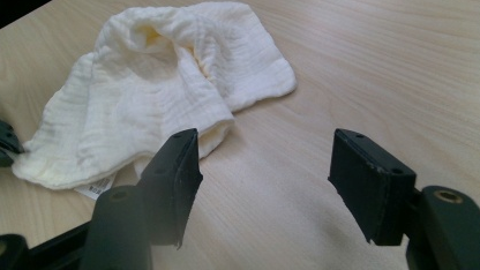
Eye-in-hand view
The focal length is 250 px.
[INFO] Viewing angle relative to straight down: 37 degrees
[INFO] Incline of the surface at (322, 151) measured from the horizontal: 0 degrees
